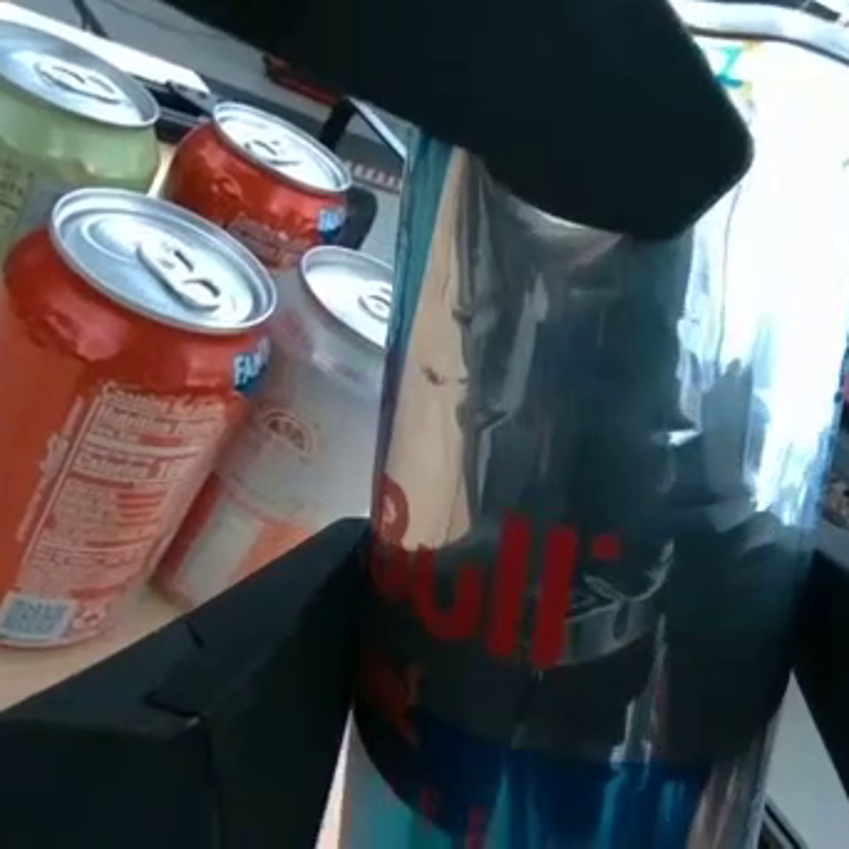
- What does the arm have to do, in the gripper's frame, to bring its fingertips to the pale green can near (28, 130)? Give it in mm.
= left 146, then up 50, then forward 143
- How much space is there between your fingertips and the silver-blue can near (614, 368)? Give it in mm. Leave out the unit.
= 38
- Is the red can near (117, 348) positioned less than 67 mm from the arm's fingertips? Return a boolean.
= false
